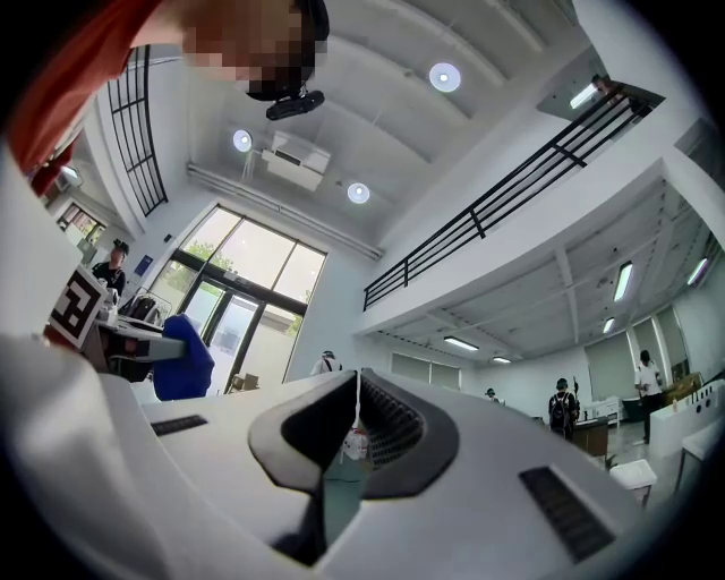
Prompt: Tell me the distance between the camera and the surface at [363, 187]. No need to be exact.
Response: 12 ft

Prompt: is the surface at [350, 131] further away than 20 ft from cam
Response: No

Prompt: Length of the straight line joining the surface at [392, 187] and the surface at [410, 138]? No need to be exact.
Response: 5 ft

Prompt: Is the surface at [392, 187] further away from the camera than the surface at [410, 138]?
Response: Yes

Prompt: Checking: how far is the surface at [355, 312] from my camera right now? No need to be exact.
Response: 15 ft

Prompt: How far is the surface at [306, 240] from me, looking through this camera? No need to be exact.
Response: 16 ft

